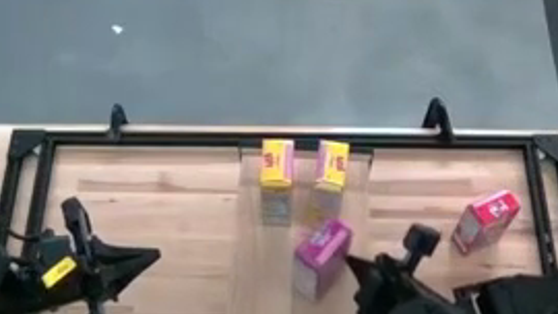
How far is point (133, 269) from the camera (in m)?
0.773
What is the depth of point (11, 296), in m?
0.746
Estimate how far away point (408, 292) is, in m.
0.783
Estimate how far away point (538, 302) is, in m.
0.715
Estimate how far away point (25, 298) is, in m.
0.748
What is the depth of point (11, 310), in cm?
75.1
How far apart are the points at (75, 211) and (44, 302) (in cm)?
11.1
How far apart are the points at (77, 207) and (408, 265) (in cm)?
40.9
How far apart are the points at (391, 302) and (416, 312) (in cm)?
7.3
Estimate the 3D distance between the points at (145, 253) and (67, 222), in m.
0.098
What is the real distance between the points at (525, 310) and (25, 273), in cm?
56.2
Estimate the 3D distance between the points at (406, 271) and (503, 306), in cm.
13.8
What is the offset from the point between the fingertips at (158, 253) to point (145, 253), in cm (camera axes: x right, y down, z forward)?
-1.3, 0.0, -0.7
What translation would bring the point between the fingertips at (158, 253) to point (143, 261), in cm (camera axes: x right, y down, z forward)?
-1.5, 1.0, -1.1
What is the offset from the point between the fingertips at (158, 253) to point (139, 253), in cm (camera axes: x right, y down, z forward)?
-2.0, 0.0, -0.8
